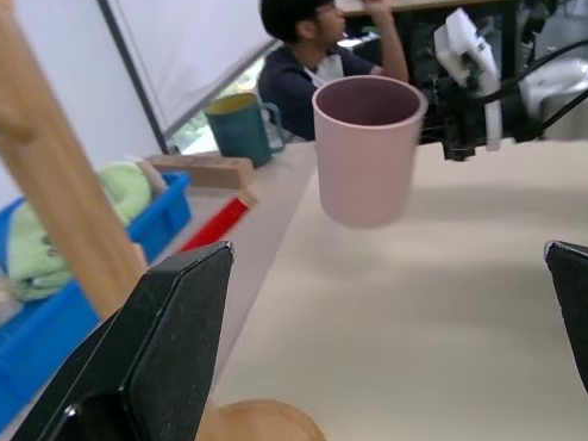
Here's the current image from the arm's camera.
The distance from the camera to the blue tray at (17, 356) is 39 cm.
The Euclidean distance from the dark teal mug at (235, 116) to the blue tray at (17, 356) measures 43 cm.
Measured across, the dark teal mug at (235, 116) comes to 11 cm.
